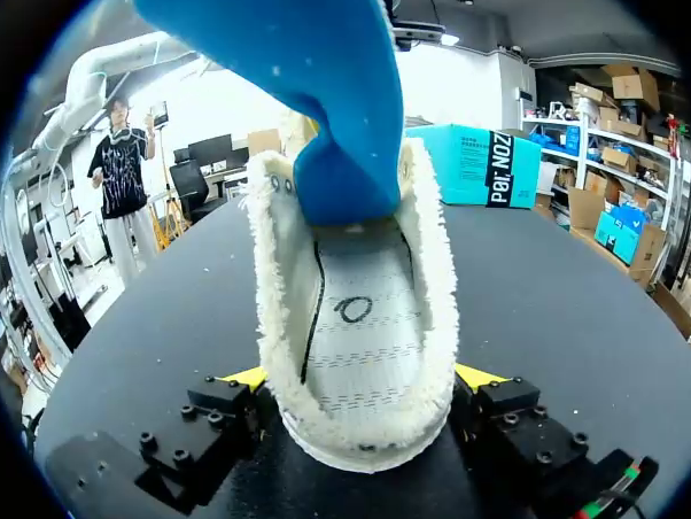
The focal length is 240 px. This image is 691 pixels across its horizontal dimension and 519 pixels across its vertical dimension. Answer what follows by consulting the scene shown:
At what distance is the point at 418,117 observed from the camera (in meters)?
2.710

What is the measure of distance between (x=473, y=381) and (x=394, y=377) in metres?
0.032

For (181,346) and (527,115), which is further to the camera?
(527,115)

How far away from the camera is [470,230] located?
284 millimetres

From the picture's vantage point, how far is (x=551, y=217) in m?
1.342

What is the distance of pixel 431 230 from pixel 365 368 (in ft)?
0.199

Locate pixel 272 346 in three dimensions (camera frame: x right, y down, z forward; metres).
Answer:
(-0.026, 0.030, 0.078)

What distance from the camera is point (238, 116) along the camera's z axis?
277.2cm

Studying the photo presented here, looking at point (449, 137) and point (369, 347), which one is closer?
point (369, 347)

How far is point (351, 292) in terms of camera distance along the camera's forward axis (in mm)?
123

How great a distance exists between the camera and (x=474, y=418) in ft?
0.193

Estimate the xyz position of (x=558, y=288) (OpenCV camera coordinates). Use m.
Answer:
(0.199, 0.024, 0.159)

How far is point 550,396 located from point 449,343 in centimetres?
8.8

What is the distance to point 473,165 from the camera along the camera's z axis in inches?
13.83

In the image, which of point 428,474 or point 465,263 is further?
point 465,263

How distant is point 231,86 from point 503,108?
3.909 metres

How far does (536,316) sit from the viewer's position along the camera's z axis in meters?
0.135

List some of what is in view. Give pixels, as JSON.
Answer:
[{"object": "cream fleece-lined lace-up shoe", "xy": [357, 326]}]
